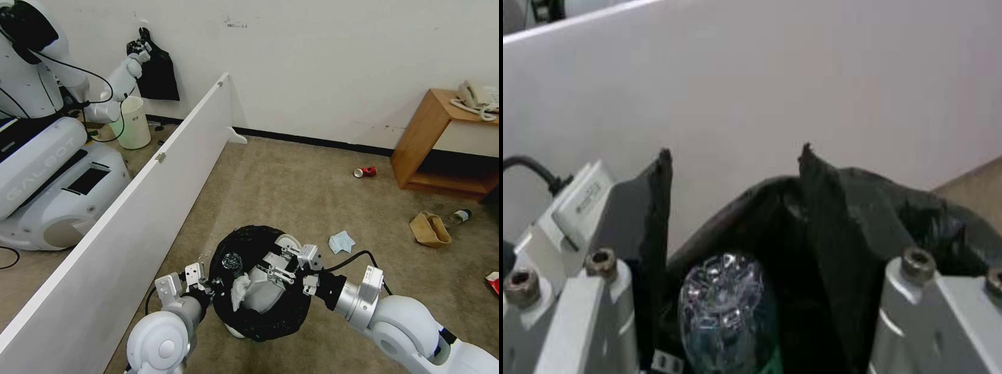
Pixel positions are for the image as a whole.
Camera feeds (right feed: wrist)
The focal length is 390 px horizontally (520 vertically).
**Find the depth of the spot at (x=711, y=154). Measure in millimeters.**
595 mm

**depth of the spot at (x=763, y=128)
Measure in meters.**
0.622 m

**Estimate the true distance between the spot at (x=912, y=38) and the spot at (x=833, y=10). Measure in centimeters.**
17.5 cm

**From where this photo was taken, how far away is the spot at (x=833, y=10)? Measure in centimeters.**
60.9 cm

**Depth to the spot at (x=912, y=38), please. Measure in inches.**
27.5 in

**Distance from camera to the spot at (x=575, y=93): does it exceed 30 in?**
no

